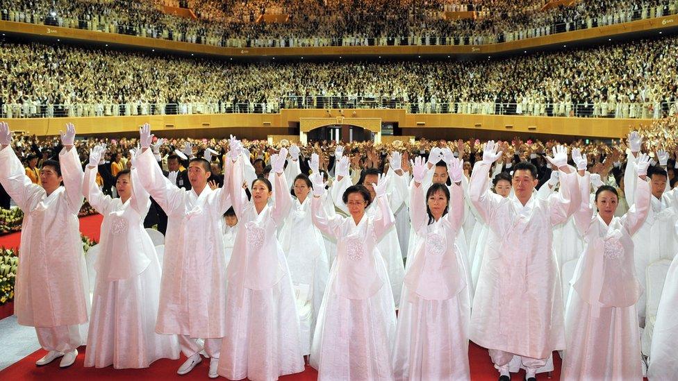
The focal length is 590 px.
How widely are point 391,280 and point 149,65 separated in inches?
1102

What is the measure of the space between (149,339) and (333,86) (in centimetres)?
2996

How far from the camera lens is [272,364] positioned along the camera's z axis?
532 cm

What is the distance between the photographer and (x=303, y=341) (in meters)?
5.94

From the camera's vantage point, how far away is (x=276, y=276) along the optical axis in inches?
210

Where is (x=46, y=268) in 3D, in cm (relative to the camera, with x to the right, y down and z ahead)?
(-287, 77, 579)

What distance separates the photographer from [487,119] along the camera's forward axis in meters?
28.7

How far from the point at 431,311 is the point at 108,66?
94.6 ft

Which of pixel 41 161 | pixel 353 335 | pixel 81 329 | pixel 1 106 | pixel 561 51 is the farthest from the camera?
pixel 561 51

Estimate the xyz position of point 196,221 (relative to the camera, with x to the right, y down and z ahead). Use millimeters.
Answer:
(-1335, 294, 5523)

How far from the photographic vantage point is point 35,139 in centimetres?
1767

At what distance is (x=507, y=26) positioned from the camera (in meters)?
32.7

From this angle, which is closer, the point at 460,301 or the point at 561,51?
the point at 460,301

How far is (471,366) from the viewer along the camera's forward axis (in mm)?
5898

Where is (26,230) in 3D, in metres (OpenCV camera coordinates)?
(-3.10, 0.39, 5.84)

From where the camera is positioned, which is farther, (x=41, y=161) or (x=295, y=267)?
(x=41, y=161)

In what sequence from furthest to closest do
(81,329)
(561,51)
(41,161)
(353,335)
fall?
(561,51) → (41,161) → (81,329) → (353,335)

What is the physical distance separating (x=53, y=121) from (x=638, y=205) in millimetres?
23721

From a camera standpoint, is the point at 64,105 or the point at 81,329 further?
the point at 64,105

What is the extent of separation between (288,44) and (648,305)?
31424 millimetres

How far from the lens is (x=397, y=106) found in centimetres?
3106

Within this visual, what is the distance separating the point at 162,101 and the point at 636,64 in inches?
894

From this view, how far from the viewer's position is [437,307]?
16.8ft
